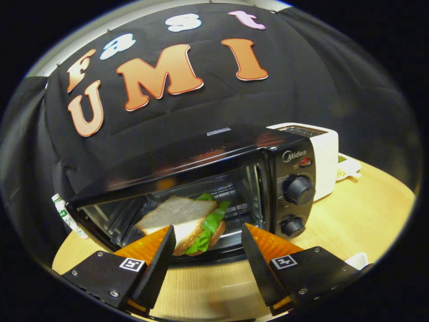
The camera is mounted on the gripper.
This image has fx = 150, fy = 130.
What distance separates the black toaster oven at (292, 179) from the camera, in mm? Tell me briefly.
131mm.
Report the depth value at the white toaster at (325, 156). Report lengths in mm. Tell me briefly.
Roughly 205mm.
Find the distance between the white toaster at (325, 156) and the black toaster oven at (292, 179). Report lengths in mm. Tell me briefly.
I'd say 144mm.
Find the depth of the spot at (151, 204). Report lengths in mm. Tell me briefly.
Close to 321mm.
